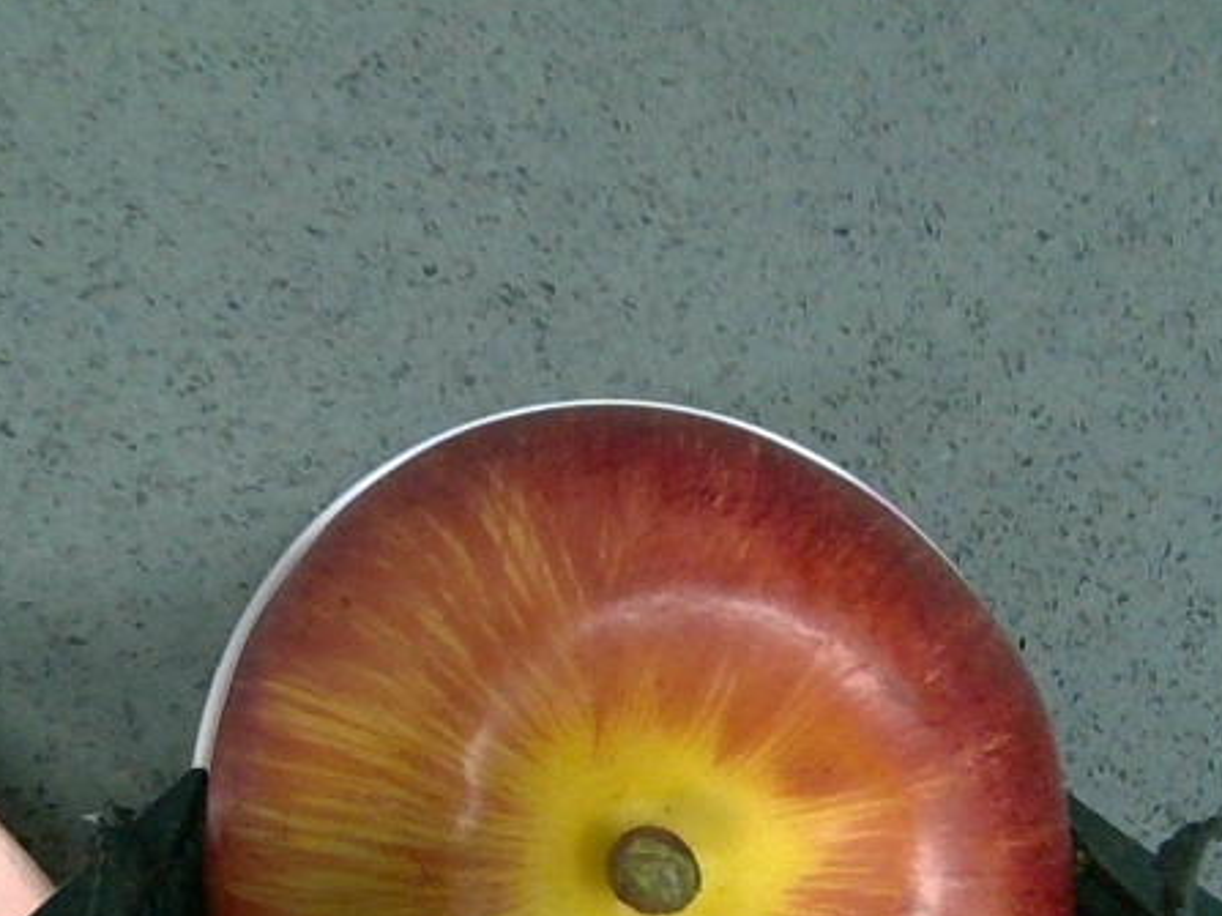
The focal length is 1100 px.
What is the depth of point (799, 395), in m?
0.22
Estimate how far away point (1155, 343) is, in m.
0.24
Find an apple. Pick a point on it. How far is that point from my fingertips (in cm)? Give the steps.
Where the fingertips would meet: at (617, 816), depth ≈ 10.2 cm
Apple: at (638, 859), depth ≈ 7.6 cm
Forward = object depth - fingertip depth = 7.6 - 10.2 = -2.6 cm
Right of the fingertips ≈ -0.1 cm
Down from the fingertips ≈ -0.2 cm
Total distance = √(forward² + right² + down²) = √((-2.6)² + (-0.1)² + (-0.2)²) = 2.6 cm
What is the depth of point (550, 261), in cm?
23.0
